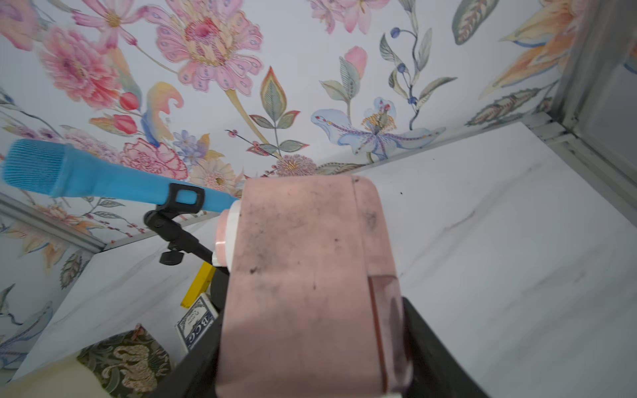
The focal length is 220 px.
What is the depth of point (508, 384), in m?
0.20
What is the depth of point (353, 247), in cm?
8.3
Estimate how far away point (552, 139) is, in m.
0.34
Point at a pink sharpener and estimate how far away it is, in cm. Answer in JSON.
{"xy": [303, 275], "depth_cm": 7.8}
